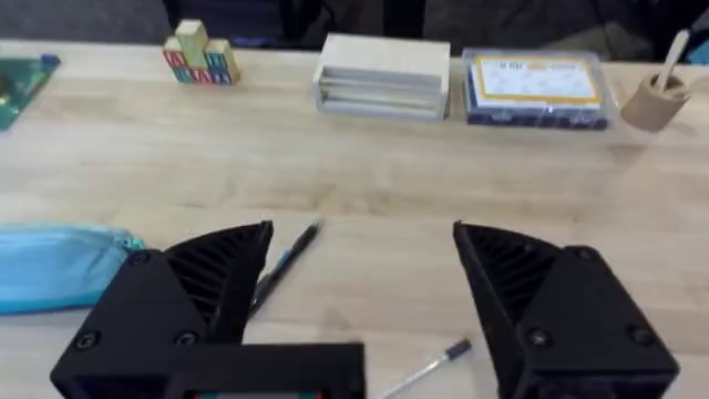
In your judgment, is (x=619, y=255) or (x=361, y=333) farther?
(x=619, y=255)

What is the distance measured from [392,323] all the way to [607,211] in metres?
0.294

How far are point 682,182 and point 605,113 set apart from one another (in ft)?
0.410

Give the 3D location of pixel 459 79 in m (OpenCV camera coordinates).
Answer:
(0.154, -0.177, 0.626)

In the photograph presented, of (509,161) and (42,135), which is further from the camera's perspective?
(42,135)

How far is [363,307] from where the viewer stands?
0.422 metres

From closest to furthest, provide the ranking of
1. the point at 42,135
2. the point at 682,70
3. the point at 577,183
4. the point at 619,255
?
the point at 619,255, the point at 577,183, the point at 42,135, the point at 682,70

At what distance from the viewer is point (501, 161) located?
0.530m

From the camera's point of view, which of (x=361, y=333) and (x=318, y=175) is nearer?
(x=361, y=333)

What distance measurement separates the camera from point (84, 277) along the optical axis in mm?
397

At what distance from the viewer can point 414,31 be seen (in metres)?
1.565

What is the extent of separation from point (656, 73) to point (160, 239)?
67.0 centimetres

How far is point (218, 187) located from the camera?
512mm

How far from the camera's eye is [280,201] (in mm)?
499

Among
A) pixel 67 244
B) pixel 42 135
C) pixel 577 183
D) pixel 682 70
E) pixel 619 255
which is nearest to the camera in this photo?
pixel 67 244

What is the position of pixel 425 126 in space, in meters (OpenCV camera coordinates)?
(0.093, -0.093, 0.568)

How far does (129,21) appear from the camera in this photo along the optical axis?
2.269 meters

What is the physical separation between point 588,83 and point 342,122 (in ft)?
1.133

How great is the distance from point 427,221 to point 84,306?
0.384 metres

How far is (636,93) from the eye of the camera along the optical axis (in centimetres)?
54.7

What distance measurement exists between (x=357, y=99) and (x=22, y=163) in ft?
1.505

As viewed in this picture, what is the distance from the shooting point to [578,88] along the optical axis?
1.825 ft

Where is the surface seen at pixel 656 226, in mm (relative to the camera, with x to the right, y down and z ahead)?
(346, 39, 471)
